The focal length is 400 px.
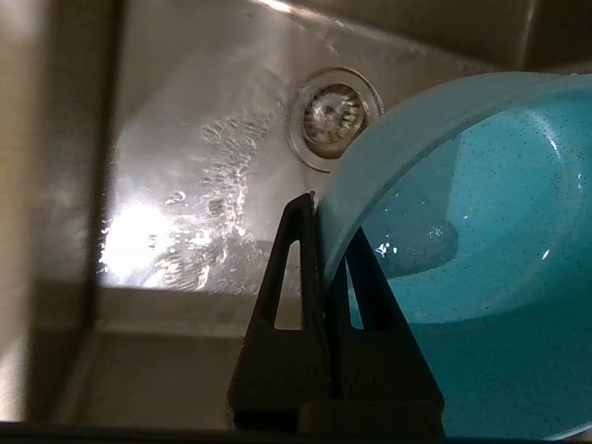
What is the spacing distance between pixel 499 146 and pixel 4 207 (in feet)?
0.732

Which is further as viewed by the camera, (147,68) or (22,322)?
(147,68)

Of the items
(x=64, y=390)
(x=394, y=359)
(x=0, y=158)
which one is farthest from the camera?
(x=64, y=390)

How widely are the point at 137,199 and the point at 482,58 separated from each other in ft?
1.437

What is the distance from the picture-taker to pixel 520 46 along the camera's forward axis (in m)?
0.498

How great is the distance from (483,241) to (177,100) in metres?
0.326

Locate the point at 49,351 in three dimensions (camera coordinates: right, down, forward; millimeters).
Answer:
(-168, 88, 260)

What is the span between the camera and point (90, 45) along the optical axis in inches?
11.33

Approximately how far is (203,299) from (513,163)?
0.356m

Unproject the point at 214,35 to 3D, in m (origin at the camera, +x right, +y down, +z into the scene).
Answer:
(-0.081, -0.185, 0.394)

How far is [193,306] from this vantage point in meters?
0.433

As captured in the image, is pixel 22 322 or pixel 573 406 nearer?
pixel 573 406

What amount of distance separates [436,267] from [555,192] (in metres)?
0.052

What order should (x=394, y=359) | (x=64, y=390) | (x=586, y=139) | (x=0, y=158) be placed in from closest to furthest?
(x=394, y=359), (x=586, y=139), (x=0, y=158), (x=64, y=390)

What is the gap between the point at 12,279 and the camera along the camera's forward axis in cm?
19.7

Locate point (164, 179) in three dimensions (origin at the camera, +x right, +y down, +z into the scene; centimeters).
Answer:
(-13.6, -4.3, 40.5)

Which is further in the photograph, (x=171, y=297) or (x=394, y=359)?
(x=171, y=297)

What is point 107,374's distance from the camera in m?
0.371

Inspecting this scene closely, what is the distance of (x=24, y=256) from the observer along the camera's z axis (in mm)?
197

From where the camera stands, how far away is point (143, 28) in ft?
1.217

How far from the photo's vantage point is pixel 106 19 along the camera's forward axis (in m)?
0.337

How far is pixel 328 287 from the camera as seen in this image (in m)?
0.097

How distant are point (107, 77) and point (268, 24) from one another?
16.8 centimetres
